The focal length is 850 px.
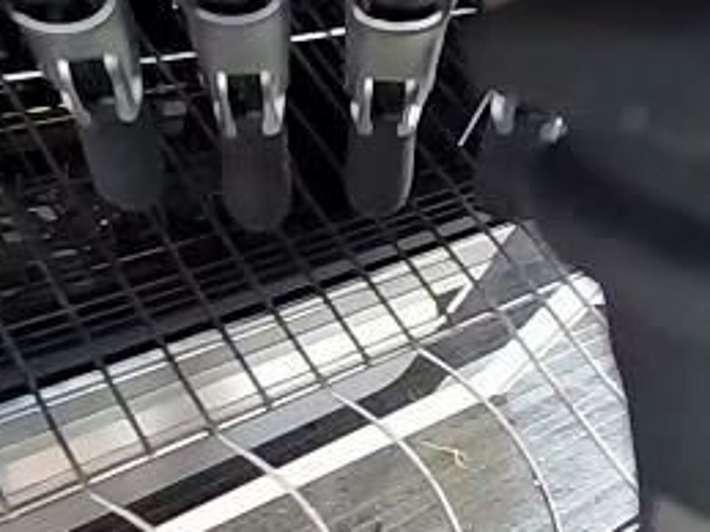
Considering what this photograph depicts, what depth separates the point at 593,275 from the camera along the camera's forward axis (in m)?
0.065

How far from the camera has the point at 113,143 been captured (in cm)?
15.6

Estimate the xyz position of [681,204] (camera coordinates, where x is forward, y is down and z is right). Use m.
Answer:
(0.058, -0.004, 0.022)

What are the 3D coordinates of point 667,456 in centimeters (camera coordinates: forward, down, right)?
(6.8, 1.6, 2.5)

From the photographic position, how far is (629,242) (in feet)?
0.200

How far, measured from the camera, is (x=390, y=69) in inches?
6.03

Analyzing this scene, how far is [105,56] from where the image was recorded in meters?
0.140

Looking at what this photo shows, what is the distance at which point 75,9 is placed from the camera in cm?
12.8

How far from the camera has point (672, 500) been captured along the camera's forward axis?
0.069 m

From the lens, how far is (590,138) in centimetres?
6.2

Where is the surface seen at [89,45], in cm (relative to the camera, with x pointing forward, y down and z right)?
(13.6, -3.3, -4.1)

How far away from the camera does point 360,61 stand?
15.4 cm
